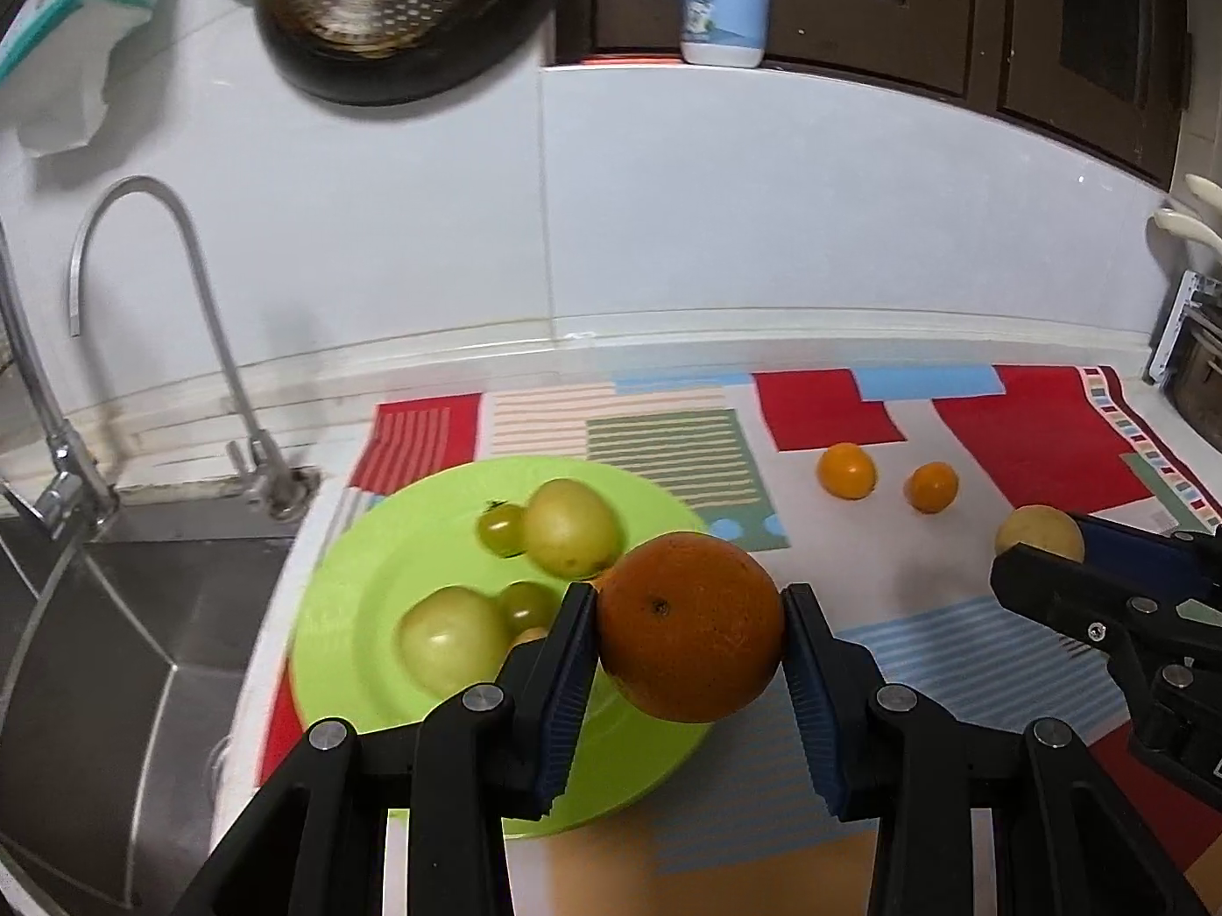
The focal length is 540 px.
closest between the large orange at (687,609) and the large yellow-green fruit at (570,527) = The large orange.
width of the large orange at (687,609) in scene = 3.8 cm.
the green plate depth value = 26.9 cm.
